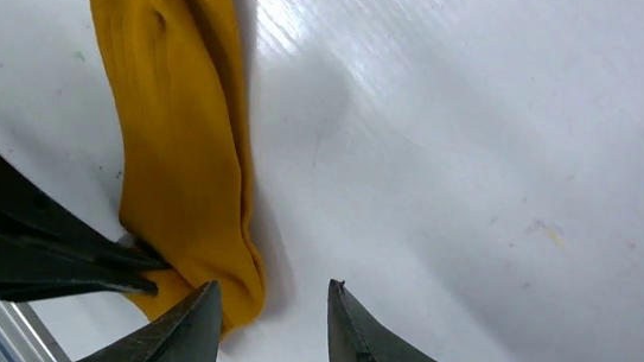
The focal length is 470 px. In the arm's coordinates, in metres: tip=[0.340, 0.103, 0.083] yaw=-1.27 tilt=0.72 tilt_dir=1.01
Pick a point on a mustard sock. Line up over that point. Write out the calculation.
Mustard sock: pixel (167, 33)
Where the gripper would land: (358, 229)
Gap right in the picture ~ -0.094 m
Gap up in the picture ~ 0.084 m
Picture right, in the arm's axes = (cos(yaw), sin(yaw)) = (cos(-1.27), sin(-1.27)) = (0.296, -0.955)
Picture up, in the arm's axes = (-sin(yaw), cos(yaw)) = (0.955, 0.296)
Move = gap right * picture right + gap up * picture up = -0.094 * (0.296, -0.955) + 0.084 * (0.955, 0.296) = (0.052, 0.115) m
Goal = tip + move = (0.340, 0.103) + (0.052, 0.115) = (0.392, 0.218) m
Length of the move = sqrt(0.052**2 + 0.115**2) = 0.126 m
Lined up before the move (within 0.02 m)? 0.126 >= 0.02, so no
